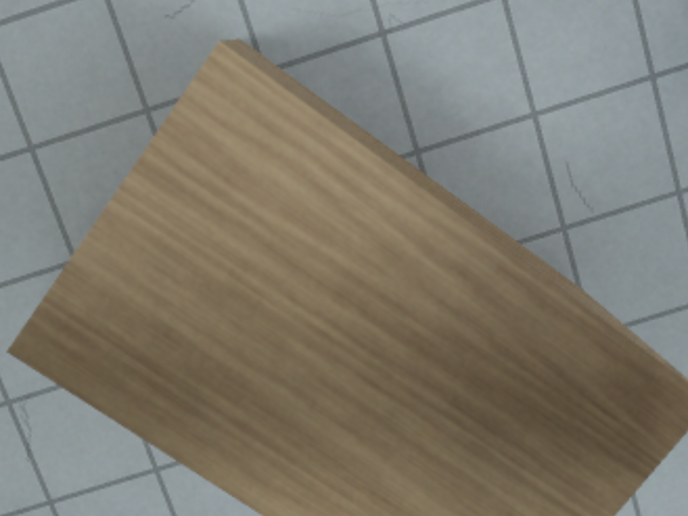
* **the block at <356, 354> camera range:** 5.3 inches
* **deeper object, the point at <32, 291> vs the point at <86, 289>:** the point at <32, 291>
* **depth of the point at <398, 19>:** 7.3 inches
